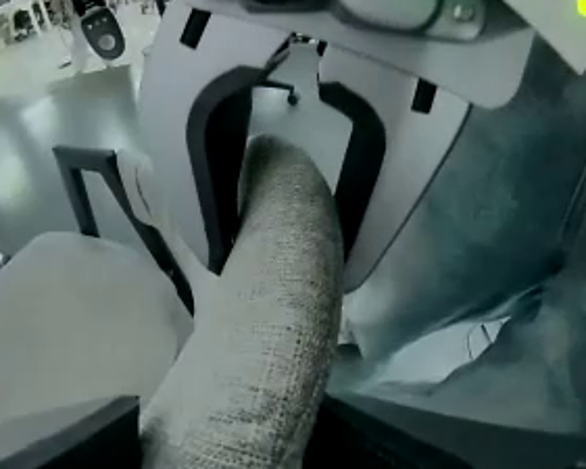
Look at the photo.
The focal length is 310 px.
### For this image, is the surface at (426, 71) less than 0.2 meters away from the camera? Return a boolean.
true

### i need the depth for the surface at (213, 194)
About 119 millimeters from the camera.

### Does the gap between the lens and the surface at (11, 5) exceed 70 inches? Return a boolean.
true

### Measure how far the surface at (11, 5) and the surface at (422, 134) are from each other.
5004 millimeters or so.

